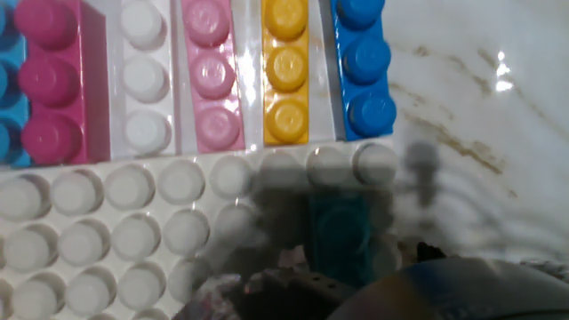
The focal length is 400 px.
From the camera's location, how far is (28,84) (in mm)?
222

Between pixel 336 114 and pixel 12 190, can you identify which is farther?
pixel 336 114

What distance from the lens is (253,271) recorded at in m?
0.272

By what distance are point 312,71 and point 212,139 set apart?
0.088 meters

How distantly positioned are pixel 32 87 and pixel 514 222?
1.122ft

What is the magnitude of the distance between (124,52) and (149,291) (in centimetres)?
15.4

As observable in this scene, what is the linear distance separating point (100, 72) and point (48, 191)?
0.081 metres

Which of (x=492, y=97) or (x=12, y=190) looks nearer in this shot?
(x=12, y=190)

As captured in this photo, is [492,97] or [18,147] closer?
[18,147]

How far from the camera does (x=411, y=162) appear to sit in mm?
303

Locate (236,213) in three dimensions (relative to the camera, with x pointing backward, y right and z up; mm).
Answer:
(-267, -36, -34)

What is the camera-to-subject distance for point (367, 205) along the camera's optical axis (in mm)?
268

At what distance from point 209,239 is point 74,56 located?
13.9 cm

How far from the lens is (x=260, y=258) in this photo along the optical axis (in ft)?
0.893

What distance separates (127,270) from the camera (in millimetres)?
262

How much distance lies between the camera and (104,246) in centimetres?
25.7

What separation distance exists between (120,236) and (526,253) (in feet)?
0.992

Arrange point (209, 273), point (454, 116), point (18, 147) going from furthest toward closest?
point (454, 116) → point (209, 273) → point (18, 147)

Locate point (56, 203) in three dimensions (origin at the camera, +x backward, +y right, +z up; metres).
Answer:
(-0.246, -0.142, -0.025)

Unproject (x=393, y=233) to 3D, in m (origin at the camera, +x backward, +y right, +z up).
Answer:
(-0.307, 0.078, -0.054)

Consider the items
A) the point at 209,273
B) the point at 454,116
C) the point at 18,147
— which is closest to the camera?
the point at 18,147

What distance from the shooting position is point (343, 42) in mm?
252

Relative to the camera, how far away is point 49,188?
0.811 feet
